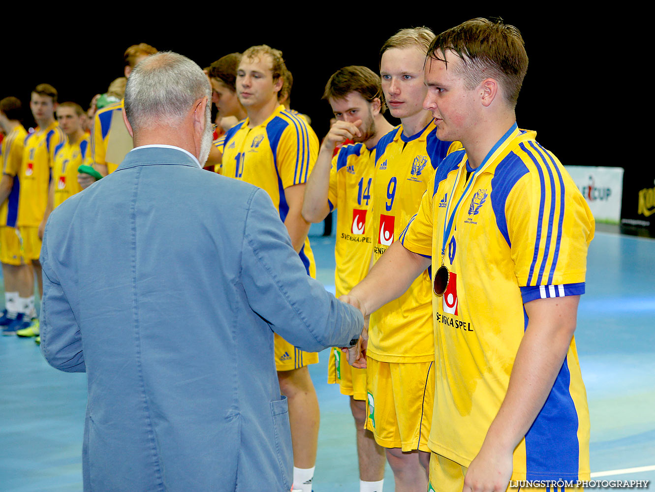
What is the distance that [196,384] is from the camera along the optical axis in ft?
4.82

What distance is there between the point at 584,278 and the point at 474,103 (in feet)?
1.75

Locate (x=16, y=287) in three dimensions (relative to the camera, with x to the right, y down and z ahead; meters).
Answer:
(-3.28, 0.44, 6.92)

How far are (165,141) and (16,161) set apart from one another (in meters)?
6.23

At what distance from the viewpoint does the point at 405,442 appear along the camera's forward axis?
103 inches

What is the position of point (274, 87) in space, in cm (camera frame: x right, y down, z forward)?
(-29, -87, 361)

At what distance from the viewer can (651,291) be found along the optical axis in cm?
805

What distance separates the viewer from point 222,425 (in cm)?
148

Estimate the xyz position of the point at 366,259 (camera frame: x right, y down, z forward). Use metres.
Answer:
(0.20, 0.07, 3.27)

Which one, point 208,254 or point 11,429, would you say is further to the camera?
point 11,429

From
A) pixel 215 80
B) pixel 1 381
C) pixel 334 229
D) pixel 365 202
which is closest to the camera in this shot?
pixel 365 202

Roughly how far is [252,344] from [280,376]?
1.97 m

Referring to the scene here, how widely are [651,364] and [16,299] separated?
239 inches

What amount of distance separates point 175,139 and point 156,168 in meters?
0.10

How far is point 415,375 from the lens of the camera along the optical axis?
2635 mm

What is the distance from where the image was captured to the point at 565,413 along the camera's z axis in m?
1.60

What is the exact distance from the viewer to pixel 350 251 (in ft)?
11.1

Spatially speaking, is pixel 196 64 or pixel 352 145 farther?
pixel 352 145

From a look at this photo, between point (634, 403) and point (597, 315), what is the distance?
8.73ft

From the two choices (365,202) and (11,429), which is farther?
(11,429)

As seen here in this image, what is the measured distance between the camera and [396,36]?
275cm

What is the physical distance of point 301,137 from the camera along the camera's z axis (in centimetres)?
348

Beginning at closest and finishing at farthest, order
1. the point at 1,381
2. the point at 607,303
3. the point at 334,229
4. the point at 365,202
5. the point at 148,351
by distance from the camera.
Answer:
1. the point at 148,351
2. the point at 365,202
3. the point at 1,381
4. the point at 607,303
5. the point at 334,229
